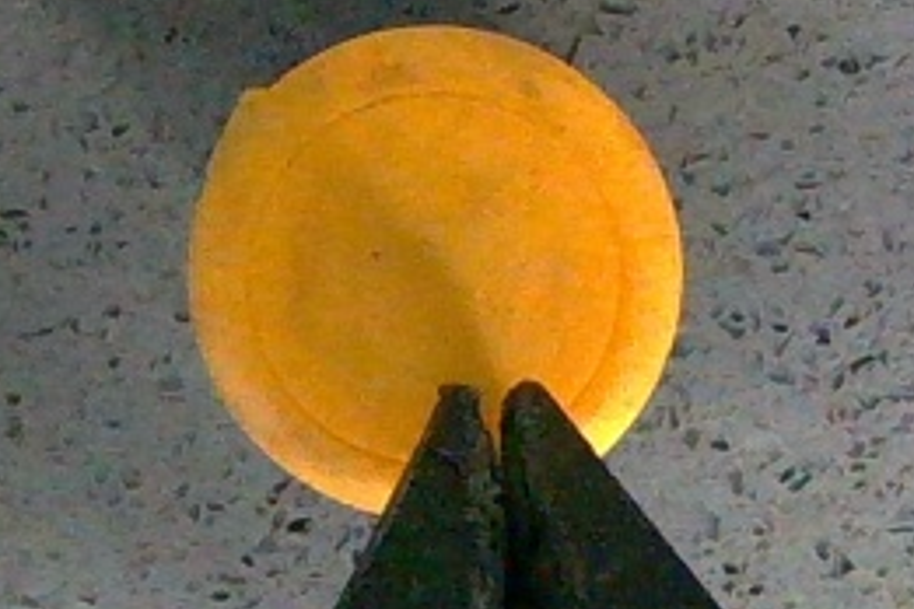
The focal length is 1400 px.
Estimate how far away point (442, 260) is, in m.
0.101
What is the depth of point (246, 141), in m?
0.104
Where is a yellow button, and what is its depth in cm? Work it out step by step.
Position in the image: (432, 211)
Edges: (193, 320), (667, 194)
Span in pixels = sqrt((667 - 193)**2 + (320 - 194)**2) = 490 px
Actual span ~ 3.6 cm
Distance = focal length * actual span / span in pixels = 1400 * 3.6 / 490 = 10.3 cm
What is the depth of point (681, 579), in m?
0.077
